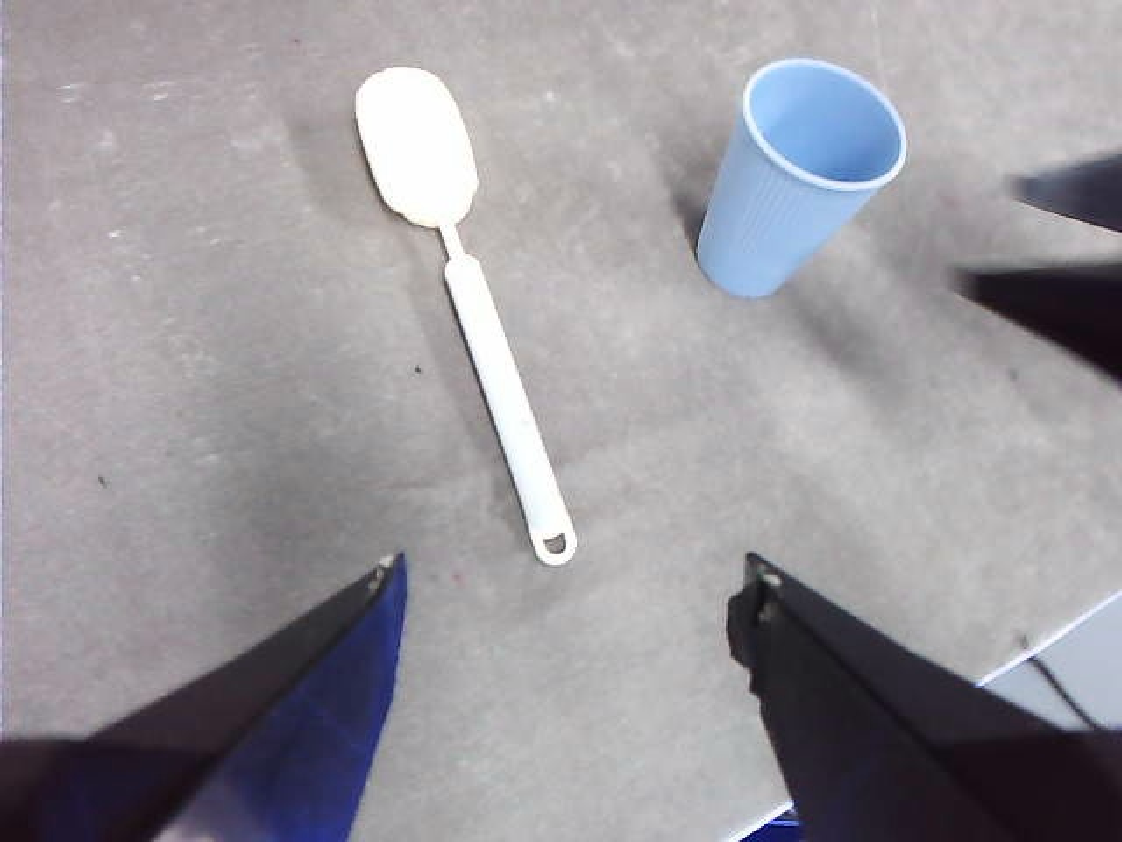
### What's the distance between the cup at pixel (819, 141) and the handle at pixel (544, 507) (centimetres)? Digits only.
24.0

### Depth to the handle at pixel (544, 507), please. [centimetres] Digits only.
36.9

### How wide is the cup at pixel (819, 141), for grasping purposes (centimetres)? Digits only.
7.3

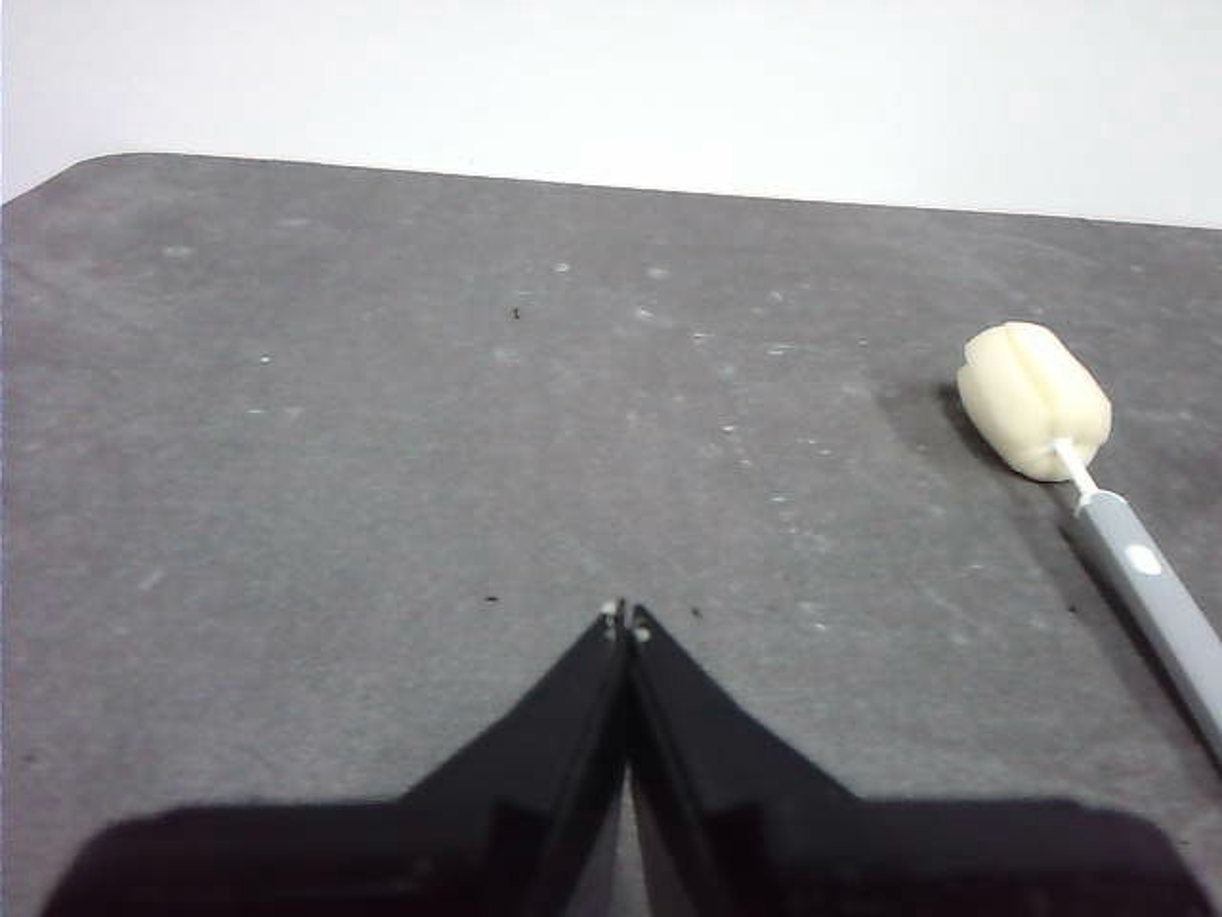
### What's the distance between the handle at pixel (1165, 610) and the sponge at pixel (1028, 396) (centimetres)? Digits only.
11.9

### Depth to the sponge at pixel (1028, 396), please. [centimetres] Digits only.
39.4

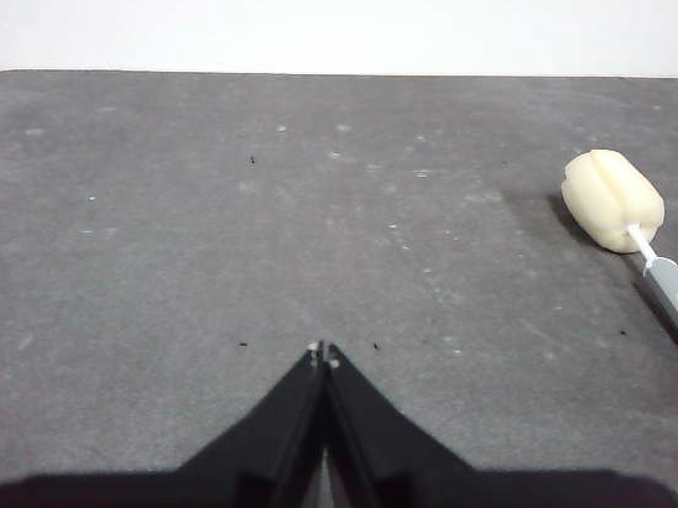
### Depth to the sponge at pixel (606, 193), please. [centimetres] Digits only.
38.1

